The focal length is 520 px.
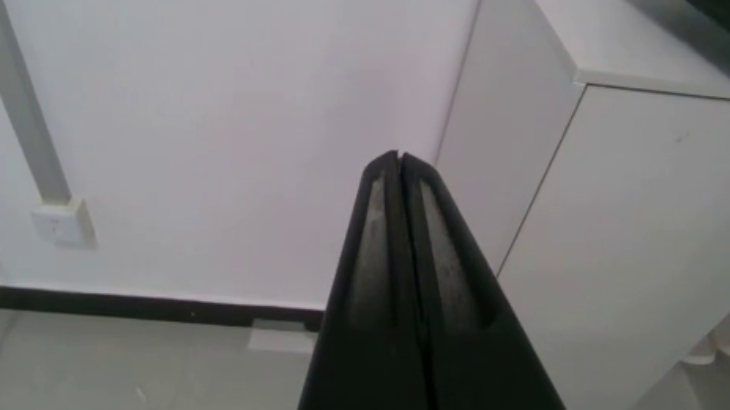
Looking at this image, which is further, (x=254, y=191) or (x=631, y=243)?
(x=254, y=191)

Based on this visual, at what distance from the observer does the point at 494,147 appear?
0.48 meters

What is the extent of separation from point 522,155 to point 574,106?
79mm

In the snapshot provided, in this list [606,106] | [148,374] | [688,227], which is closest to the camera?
[606,106]

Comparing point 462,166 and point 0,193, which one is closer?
point 462,166

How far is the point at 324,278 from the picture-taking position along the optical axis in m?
0.87

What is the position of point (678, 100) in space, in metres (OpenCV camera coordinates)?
(0.196, -0.066, 0.323)

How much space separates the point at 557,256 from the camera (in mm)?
423

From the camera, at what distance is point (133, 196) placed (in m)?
0.75

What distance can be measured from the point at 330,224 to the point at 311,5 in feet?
1.12

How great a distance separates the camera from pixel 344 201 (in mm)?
754

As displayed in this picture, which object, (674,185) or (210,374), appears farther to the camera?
(210,374)

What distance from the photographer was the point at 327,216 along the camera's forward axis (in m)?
0.78

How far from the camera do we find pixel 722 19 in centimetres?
33.4

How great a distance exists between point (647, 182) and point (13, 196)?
815mm

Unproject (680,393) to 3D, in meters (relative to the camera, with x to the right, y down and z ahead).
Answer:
(0.515, 0.308, 0.855)

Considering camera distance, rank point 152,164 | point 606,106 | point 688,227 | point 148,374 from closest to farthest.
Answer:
point 606,106 → point 688,227 → point 152,164 → point 148,374

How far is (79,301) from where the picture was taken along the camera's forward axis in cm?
91.5

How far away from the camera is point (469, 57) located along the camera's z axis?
1.915 ft

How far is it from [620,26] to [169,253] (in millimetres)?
715

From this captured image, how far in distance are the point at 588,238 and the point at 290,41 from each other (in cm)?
38.3

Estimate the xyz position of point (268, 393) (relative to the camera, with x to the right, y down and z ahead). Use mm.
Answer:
(-166, 324, 895)

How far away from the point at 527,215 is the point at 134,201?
59.0 cm
